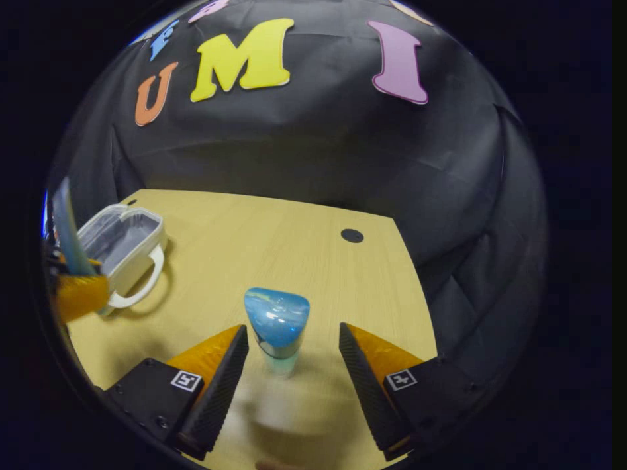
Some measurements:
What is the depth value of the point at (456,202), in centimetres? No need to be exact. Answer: 59cm
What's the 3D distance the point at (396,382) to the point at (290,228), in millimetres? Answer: 452mm
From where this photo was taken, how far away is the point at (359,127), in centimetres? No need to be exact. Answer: 51cm
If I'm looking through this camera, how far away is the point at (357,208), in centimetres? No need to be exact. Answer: 66cm
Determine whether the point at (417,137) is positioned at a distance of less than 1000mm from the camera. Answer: Yes
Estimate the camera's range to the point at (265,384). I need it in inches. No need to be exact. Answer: 8in
